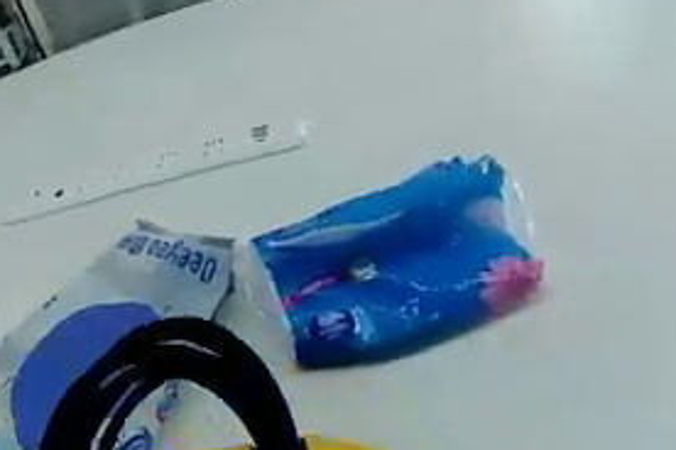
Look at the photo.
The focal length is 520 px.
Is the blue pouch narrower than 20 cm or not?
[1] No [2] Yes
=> [2] Yes
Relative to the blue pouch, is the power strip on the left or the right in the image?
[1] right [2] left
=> [2] left
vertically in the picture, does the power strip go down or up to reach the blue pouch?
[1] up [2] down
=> [2] down
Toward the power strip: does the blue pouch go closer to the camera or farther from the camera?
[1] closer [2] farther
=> [2] farther
